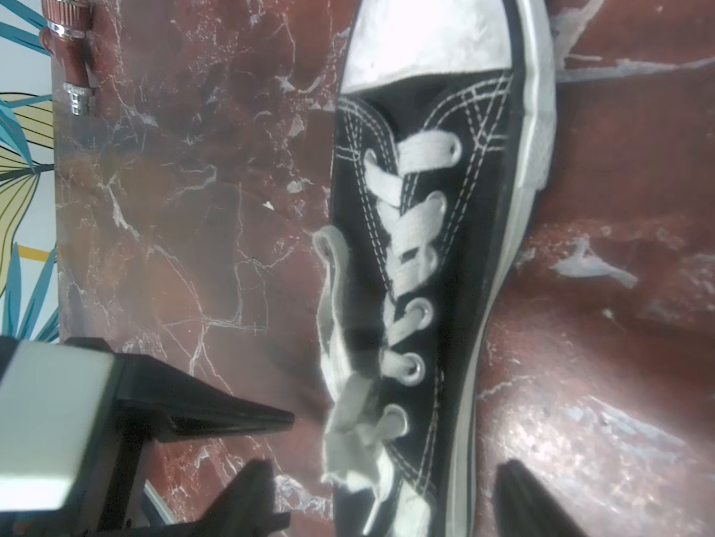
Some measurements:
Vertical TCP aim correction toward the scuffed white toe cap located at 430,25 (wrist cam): up
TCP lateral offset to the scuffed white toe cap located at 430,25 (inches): 0.6 right
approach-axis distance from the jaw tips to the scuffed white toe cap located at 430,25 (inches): 2.7
